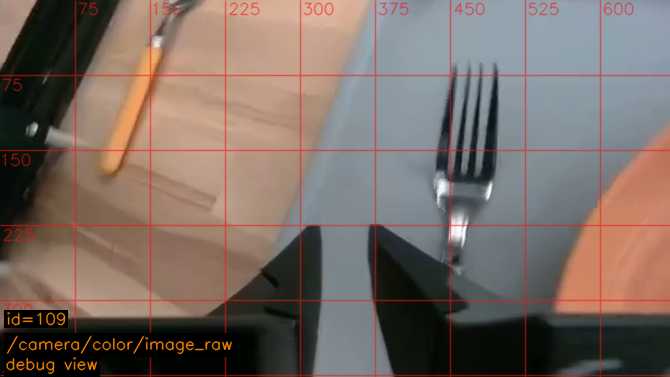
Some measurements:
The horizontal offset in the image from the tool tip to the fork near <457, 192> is 6 cm right.
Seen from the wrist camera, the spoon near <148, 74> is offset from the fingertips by 13 cm left.
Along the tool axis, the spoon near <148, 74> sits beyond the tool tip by 17 cm.
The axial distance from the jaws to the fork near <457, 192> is 6 cm.
